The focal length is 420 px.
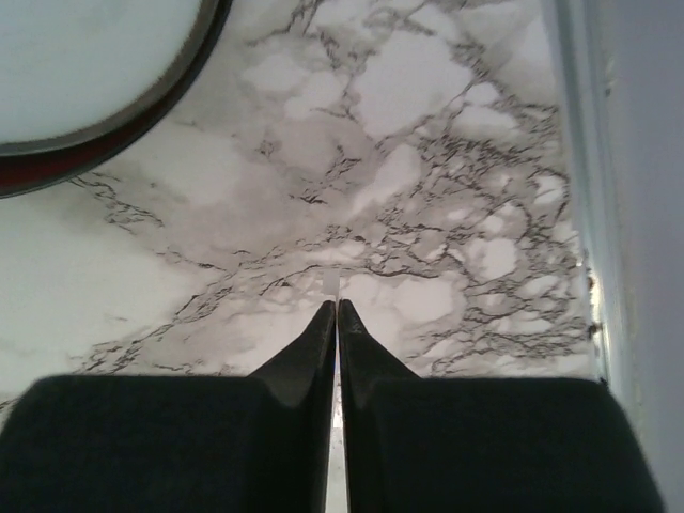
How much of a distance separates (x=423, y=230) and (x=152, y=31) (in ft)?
0.447

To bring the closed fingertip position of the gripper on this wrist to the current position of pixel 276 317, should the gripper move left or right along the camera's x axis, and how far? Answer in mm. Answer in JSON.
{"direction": "left", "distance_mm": 26}

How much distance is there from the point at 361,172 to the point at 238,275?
72 millimetres

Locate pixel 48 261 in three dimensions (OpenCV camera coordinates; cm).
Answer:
(-11.8, 0.1, 16.6)

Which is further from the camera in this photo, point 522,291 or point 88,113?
point 522,291

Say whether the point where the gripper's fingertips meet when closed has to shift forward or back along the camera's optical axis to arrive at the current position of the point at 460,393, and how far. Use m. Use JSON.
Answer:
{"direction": "back", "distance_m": 0.116}

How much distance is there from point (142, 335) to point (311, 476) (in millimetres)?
144

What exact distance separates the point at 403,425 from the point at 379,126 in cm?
17.3

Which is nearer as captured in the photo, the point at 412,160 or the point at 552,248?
the point at 412,160

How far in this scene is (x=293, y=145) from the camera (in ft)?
0.593

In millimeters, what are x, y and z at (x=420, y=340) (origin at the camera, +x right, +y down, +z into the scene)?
(39, 42, 215)

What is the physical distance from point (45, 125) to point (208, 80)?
61 millimetres

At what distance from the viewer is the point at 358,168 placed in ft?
0.623

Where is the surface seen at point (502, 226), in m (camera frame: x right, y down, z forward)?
(0.081, -0.017, 0.214)

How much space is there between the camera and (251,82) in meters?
0.172

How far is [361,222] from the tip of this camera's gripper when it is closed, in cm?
5.9

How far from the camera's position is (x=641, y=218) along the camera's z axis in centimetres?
25.6

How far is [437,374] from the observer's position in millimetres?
222

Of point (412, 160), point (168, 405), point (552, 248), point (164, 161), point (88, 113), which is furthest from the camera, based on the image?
point (552, 248)

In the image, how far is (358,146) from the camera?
0.617 feet

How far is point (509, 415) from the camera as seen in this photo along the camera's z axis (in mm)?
32

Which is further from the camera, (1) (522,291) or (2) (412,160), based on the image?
(1) (522,291)

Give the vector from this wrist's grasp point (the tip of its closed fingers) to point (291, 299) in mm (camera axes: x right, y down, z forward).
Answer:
(-19, 1, 45)

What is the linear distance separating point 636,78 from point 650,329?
162mm

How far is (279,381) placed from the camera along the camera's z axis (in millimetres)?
77

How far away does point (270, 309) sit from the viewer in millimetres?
192

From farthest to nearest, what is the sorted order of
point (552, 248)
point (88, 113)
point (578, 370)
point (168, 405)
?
point (578, 370) → point (552, 248) → point (88, 113) → point (168, 405)
